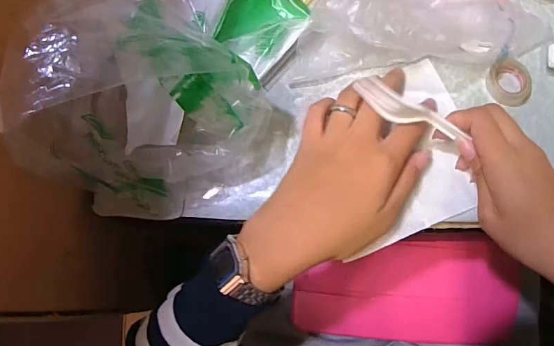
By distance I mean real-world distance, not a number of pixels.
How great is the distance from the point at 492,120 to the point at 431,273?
20.3 cm

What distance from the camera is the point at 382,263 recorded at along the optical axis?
411 mm

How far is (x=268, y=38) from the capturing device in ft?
1.091

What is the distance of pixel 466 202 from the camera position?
0.295 m

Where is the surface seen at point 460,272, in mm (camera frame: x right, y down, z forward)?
(182, 104, 399)

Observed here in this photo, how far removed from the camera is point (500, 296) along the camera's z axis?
1.293 ft

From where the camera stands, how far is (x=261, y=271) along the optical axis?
0.259 metres

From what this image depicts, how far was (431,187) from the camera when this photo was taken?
30.0 centimetres

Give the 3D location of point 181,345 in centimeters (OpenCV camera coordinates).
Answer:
(-7.2, 12.4, 28.8)

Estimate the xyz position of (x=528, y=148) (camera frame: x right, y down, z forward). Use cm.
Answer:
(15.5, -1.4, 23.3)

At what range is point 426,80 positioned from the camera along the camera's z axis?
1.069 ft

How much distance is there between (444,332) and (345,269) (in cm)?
12.7

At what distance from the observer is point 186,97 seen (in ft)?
0.951

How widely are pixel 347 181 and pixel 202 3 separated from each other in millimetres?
181

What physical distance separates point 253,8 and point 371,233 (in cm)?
20.7

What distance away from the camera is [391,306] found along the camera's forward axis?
1.332 feet
